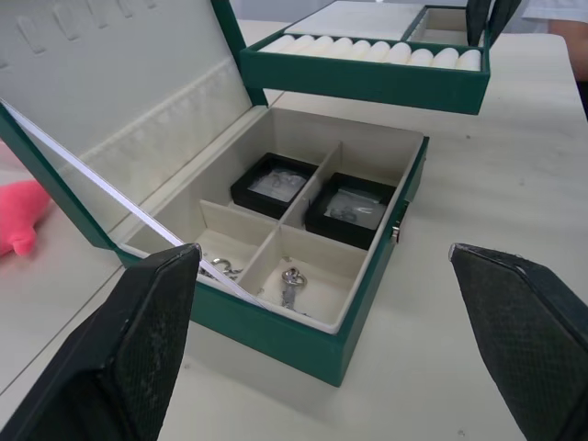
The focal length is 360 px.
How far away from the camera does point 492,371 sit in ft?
0.26

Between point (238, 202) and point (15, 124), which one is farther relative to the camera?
point (238, 202)

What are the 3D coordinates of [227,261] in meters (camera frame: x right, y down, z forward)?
(-0.055, 0.036, 0.301)

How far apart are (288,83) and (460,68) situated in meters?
0.13

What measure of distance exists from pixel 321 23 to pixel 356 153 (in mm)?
132

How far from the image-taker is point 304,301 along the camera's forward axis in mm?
269

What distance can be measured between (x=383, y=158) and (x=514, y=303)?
290mm

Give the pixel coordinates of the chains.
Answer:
(289, 284)

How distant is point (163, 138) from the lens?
29.9 centimetres

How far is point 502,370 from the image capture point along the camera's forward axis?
0.251ft

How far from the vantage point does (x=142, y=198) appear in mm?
286

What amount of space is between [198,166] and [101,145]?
0.258 ft

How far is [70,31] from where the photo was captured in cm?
23.2

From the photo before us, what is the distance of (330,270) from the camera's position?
28.1 cm

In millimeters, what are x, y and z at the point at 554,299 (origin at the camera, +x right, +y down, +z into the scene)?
(47, 15, 65)

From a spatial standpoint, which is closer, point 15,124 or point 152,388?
point 152,388

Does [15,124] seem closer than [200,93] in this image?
Yes

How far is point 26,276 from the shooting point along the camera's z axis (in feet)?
1.03
